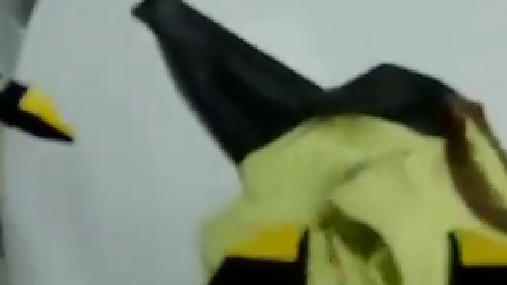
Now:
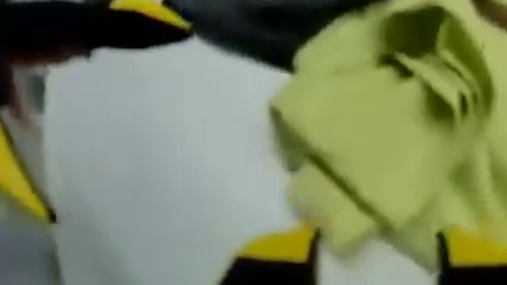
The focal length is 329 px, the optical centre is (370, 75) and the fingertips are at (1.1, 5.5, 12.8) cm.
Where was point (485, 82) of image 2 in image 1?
out of view
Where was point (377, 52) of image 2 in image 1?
[320, 211]
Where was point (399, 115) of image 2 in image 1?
out of view
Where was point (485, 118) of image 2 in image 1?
out of view
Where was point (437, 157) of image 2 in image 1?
out of view
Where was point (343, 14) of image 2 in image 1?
[308, 121]
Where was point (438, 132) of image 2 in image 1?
out of view
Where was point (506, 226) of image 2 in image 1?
out of view
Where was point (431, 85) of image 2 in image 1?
out of view
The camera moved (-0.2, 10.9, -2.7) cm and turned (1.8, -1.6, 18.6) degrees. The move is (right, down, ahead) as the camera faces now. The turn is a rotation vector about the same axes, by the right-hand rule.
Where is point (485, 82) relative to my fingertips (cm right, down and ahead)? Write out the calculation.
In image 1: out of view, so can't triangulate
Depth ≈ 16.2 cm
Right of the camera ≈ 5.9 cm
Down from the camera ≈ 0.3 cm
Offset = (right, down, depth) - fingertips = (5.9, 0.3, 16.2) - (1.1, 5.5, 12.8) = (4.8, -5.2, 3.4) cm
Between the fingers? no
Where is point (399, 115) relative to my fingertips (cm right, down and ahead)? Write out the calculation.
In image 1: out of view, so can't triangulate
Depth ≈ 17.6 cm
Right of the camera = (x - centre x) * depth / focal length = (399 - 370) * 17.6 / 329 = 1.6 cm
Down from the camera = (y - centre y) * depth / focal length = (115 - 75) * 17.6 / 329 = 2.1 cm
Offset = (right, down, depth) - fingertips = (1.6, 2.1, 17.6) - (1.1, 5.5, 12.8) = (0.5, -3.4, 4.8) cm
Between the fingers? no
